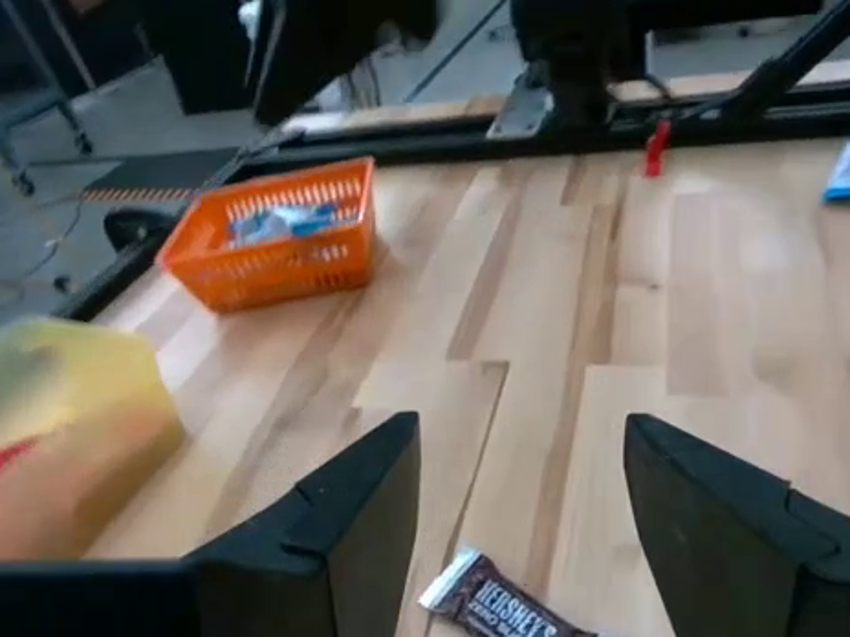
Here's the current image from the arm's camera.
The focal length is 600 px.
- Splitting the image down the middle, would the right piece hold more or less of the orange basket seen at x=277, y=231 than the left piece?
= less
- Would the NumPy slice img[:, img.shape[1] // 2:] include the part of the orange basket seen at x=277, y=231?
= no
